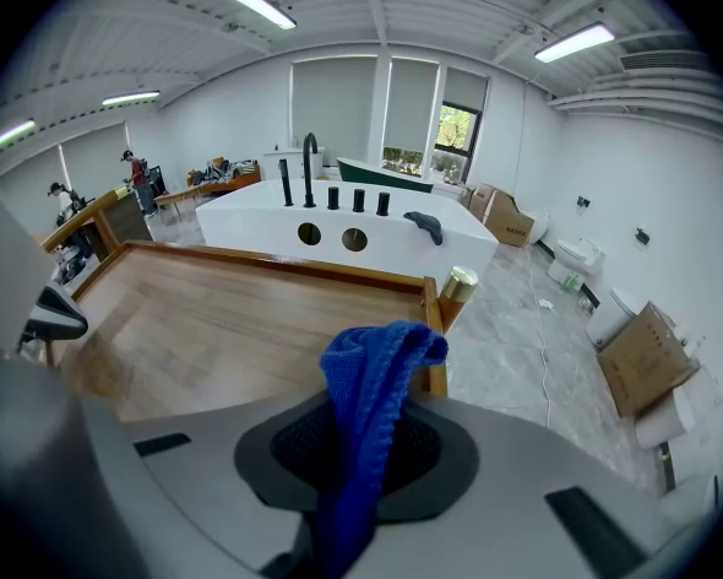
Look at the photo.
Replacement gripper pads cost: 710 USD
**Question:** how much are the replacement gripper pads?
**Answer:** The replacement gripper pads cost 710 USD.

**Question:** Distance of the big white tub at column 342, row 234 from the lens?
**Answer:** About 0.76 m

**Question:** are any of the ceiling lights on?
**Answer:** Yes, the ceiling lights are on.

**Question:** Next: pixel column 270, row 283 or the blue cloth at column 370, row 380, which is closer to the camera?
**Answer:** The blue cloth at column 370, row 380

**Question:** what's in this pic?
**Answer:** A wide-angle wrist view of a white-walled room with bathroom fixtures, a wooden tray-like surface, cardboard boxes and a cloth held in the gripper.

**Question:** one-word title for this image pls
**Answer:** Bathtub

